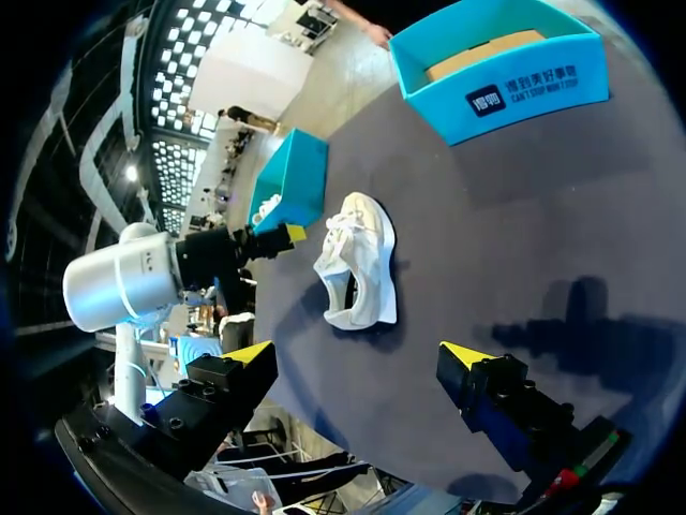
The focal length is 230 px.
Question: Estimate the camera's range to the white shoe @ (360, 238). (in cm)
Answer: The depth of the white shoe @ (360, 238) is 39.4 cm.

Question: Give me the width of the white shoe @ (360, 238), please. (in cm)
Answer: The white shoe @ (360, 238) has a width of 13.3 cm.

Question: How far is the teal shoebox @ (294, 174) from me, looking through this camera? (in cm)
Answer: The distance between the lens and the teal shoebox @ (294, 174) is 60.0 cm.

